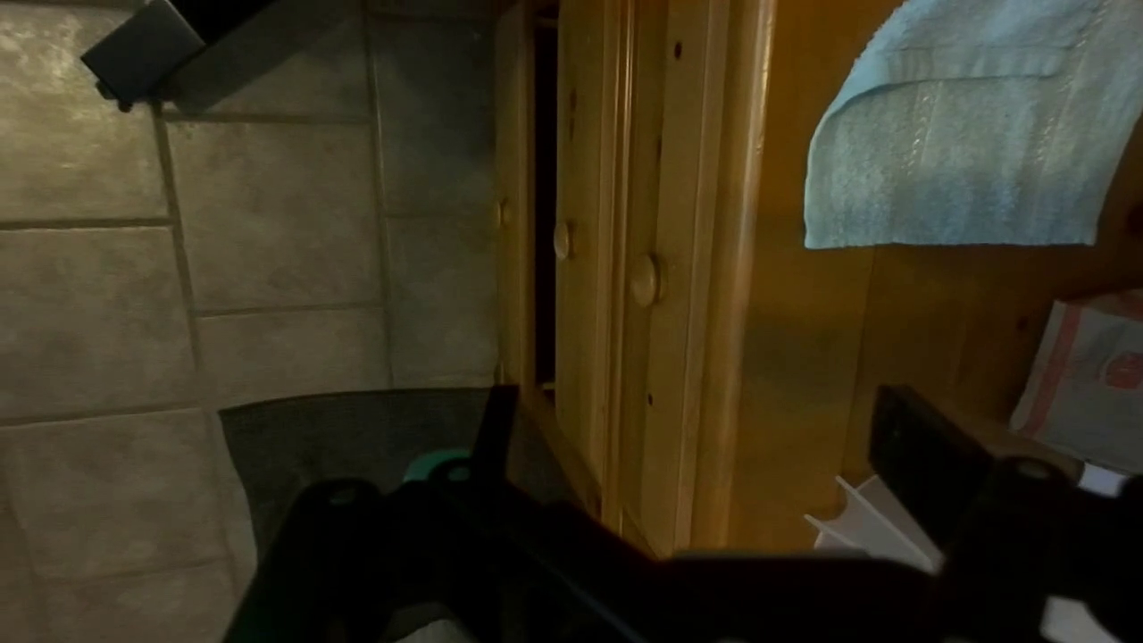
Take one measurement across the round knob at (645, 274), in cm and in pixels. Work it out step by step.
Physical size ≈ 4.3 cm
Endpoints: (645, 254), (645, 306)
Size in the image = 306 - 254 = 52 px
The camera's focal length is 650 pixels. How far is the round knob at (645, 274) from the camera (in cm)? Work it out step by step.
Distance = focal length * physical size / size in the image = 650 * 4.3 / 52 = 53.8 cm
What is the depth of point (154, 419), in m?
1.136
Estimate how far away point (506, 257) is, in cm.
102.5
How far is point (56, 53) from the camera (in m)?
0.946
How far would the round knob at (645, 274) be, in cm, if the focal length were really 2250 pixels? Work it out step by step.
Distance = focal length * physical size / size in the image = 2250 * 4.3 / 52 = 186.1 cm
